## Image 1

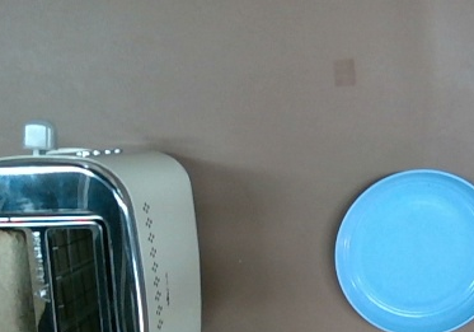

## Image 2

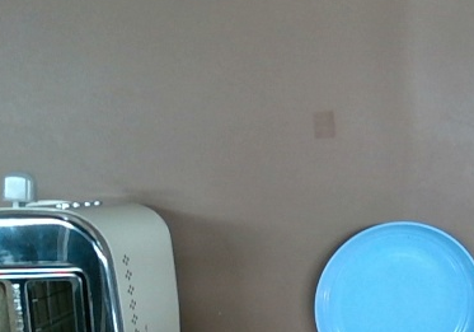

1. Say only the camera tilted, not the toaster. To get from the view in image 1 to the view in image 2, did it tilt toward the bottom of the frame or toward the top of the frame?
toward the top of the frame
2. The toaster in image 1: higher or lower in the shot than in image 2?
higher
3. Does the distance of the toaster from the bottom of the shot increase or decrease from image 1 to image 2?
decrease
